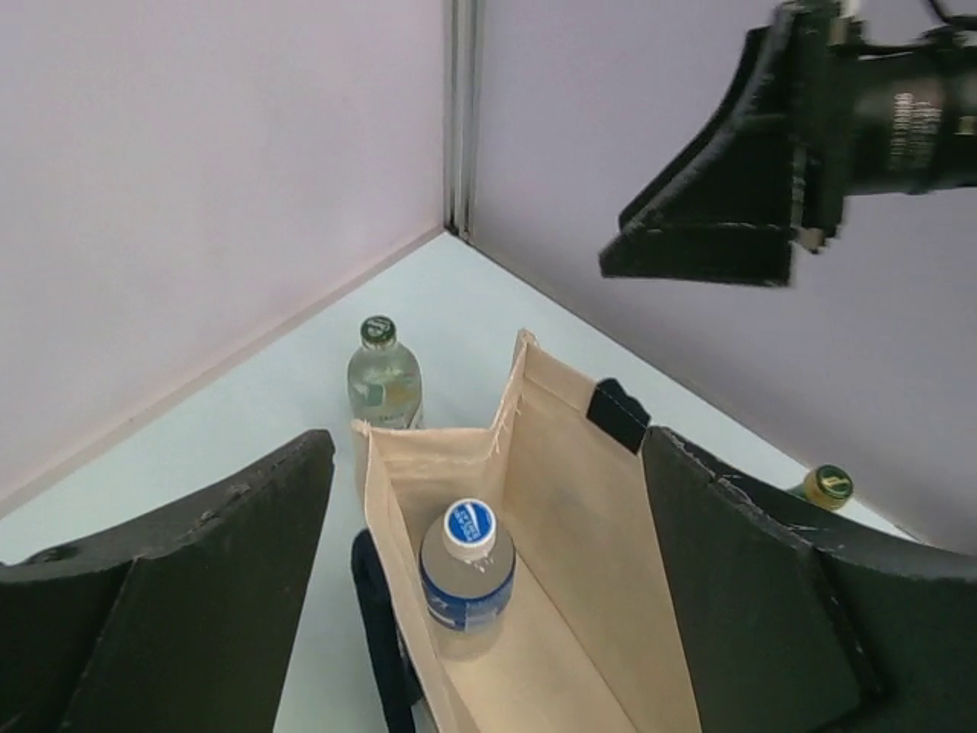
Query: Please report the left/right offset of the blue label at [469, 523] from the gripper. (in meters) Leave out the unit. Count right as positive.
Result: -0.012
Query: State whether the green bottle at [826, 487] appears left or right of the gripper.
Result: right
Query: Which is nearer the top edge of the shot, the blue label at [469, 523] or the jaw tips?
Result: The jaw tips.
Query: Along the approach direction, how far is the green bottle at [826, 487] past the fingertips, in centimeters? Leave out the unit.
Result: 10.6
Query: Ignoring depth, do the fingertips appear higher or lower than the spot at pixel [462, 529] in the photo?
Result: Higher.
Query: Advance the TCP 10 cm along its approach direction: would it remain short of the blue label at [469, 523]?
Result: Nope.
